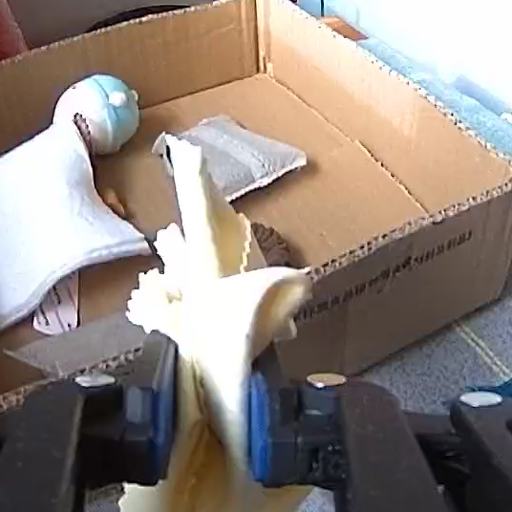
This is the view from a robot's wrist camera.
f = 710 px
Which side edge of the image, right or left, would the white cloth @ 29,229 reach if pushed sideways along the longest route out?
=> Right
Does hugging the left side of the frame give less or more clearance from the white cloth @ 29,229 than hugging the right side?
=> Less
